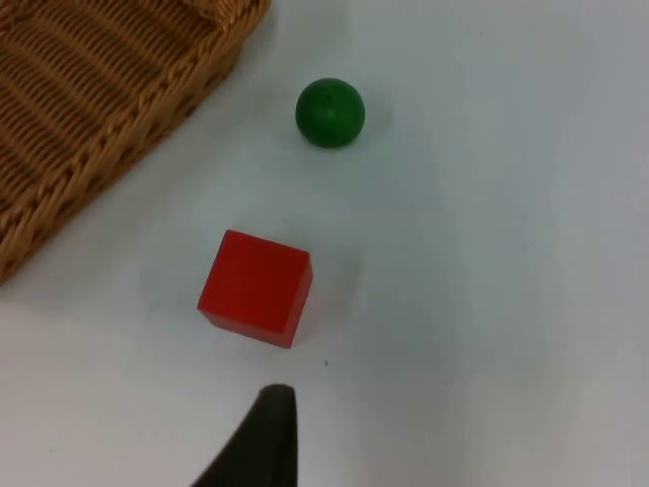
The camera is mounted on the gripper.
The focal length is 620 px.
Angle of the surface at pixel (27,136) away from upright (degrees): 89
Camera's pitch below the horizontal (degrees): 70
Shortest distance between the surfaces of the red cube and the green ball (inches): 3.3
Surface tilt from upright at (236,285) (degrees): 89
